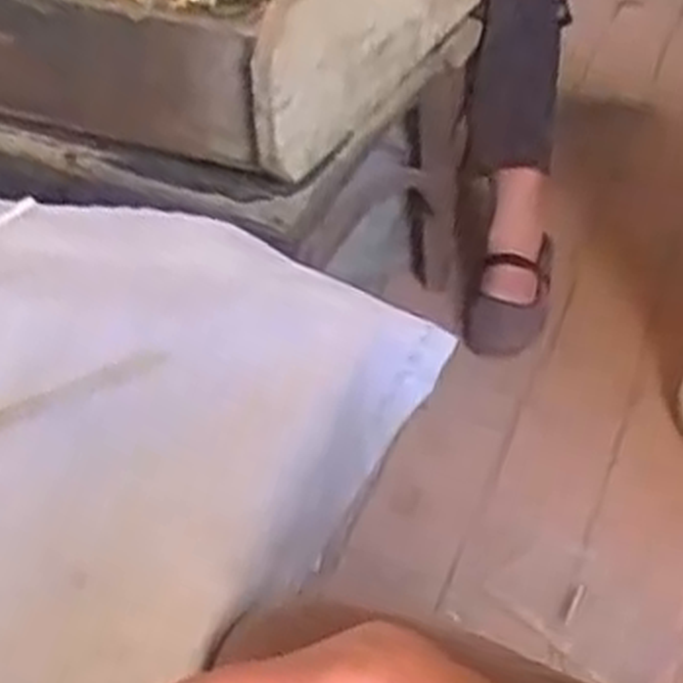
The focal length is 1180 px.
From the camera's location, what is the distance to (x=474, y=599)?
3.781 feet

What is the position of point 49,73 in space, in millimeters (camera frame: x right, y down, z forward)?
(-238, -218, 995)

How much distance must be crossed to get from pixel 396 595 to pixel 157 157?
0.467m

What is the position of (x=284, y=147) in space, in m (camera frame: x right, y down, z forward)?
(-0.045, -0.153, 0.954)

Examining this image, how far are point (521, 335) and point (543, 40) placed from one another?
1.155ft

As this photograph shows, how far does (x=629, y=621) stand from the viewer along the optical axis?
3.783 ft

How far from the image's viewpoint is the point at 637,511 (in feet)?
4.302

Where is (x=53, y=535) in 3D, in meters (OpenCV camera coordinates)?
(-0.116, 0.079, 0.480)

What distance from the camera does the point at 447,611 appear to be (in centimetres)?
114.4

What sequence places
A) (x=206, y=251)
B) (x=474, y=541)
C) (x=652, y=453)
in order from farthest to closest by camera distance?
(x=652, y=453), (x=474, y=541), (x=206, y=251)

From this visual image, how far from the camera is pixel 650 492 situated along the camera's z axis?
1.339 m

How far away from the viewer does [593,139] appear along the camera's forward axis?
5.497 feet

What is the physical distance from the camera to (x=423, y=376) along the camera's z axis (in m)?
0.589

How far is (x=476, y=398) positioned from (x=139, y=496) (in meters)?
0.923

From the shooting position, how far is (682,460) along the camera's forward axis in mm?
1376

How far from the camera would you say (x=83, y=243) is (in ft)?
2.037

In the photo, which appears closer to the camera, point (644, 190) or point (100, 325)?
point (100, 325)

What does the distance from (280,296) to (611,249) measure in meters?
1.048

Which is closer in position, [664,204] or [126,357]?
[126,357]

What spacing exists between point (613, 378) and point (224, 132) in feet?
2.335

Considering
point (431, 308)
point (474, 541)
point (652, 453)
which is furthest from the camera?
point (431, 308)

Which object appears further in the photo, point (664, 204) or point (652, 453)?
point (664, 204)

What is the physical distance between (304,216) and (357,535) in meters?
0.362
